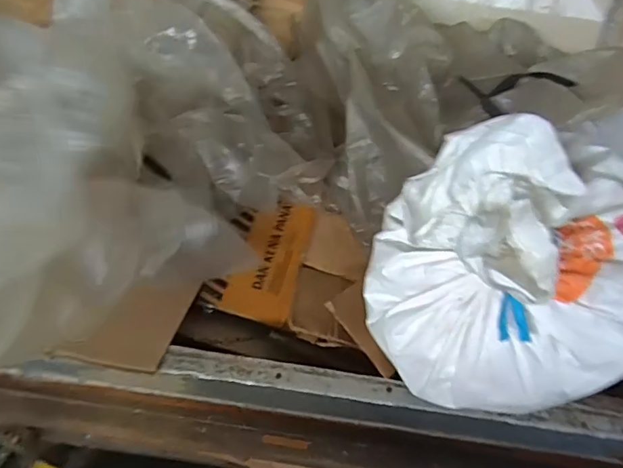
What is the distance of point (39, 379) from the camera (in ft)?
2.175

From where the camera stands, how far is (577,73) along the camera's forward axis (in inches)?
33.04

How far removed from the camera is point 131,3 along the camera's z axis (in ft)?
2.416

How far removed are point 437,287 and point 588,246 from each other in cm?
14.5

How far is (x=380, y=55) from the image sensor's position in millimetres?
807

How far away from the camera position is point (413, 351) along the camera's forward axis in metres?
0.525

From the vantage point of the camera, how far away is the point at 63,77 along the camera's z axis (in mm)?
334

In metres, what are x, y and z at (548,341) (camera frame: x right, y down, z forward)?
(0.220, 0.099, 0.451)

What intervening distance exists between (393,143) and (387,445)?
1.413 ft

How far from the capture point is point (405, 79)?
762 millimetres

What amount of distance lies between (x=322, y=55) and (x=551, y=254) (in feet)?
2.074

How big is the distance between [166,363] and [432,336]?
0.307m

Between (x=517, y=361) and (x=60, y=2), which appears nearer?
(x=517, y=361)

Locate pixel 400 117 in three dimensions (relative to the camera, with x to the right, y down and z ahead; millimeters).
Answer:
(135, -176, 744)

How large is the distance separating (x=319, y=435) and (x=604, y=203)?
50.1cm

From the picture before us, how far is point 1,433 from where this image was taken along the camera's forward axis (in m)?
1.165

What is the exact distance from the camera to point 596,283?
1.383 ft

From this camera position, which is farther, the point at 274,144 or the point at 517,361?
the point at 274,144

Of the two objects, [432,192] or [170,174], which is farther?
[170,174]

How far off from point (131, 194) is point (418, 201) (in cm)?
31.2

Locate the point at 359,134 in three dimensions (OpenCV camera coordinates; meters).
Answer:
(0.070, -0.141, 0.704)

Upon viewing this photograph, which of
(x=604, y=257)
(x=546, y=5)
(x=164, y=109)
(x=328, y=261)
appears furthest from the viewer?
(x=546, y=5)

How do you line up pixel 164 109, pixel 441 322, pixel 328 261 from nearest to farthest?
pixel 441 322 → pixel 164 109 → pixel 328 261
